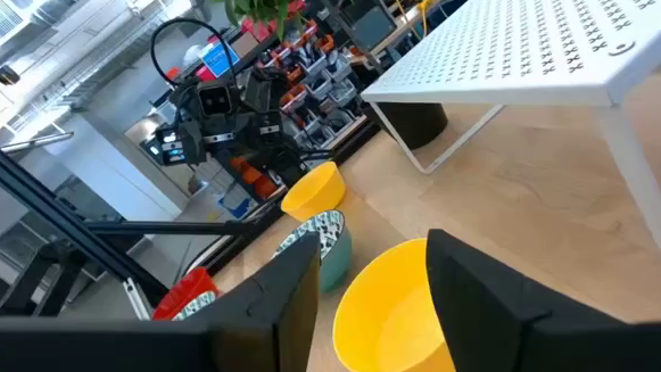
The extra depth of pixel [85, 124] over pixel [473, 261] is 173.5 inches.
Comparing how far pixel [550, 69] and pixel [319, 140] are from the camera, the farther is pixel [319, 140].
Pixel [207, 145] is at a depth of 21.5 inches.
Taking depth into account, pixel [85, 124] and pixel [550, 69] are 210.4 inches apart.
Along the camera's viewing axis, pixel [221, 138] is 21.4 inches out.
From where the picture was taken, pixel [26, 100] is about 145.9 inches away.
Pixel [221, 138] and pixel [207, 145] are 0.9 inches apart.
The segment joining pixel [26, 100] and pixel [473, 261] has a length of 190.7 inches.
